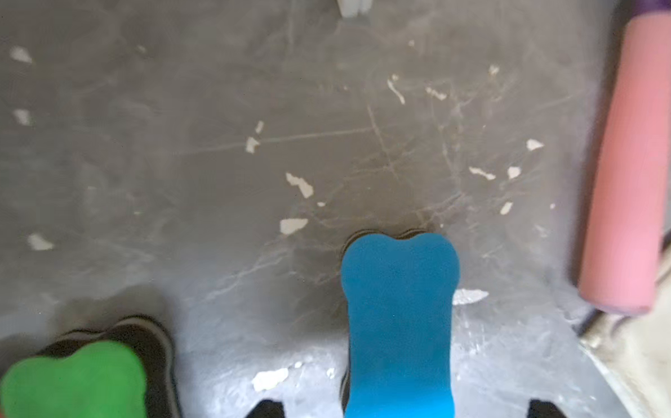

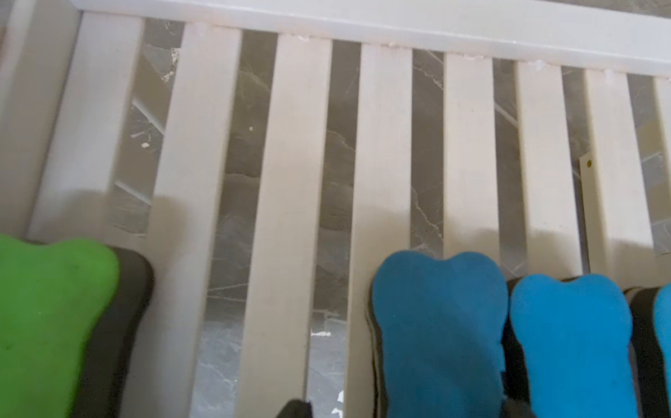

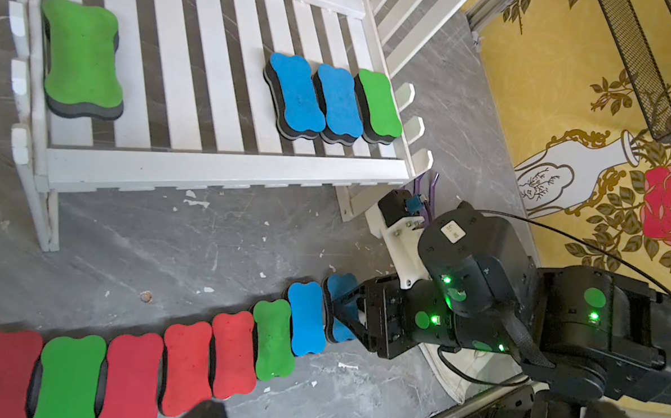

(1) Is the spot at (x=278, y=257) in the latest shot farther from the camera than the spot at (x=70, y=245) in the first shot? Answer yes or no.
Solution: Yes.
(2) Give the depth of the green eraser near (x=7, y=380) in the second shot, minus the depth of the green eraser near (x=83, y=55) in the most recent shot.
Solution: -0.167m.
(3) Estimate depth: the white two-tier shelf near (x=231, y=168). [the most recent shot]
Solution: 0.298m.
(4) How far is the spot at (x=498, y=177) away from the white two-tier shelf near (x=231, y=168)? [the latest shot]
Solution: 0.571m.
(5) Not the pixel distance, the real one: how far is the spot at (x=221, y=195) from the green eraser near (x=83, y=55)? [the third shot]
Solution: 0.192m.
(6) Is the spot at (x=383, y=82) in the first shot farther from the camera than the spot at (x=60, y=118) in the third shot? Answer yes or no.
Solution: No.
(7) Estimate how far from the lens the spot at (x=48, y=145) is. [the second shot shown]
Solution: 0.135m.
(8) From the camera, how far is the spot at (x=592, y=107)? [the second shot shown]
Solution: 0.138m.
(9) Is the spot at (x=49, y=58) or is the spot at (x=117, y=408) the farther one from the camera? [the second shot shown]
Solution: The spot at (x=49, y=58).
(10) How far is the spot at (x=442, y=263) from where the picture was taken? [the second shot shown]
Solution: 0.104m.
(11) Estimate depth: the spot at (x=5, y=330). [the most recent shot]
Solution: 0.330m.
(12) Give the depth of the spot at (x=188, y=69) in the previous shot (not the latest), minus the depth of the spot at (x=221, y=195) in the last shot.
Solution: -0.297m.
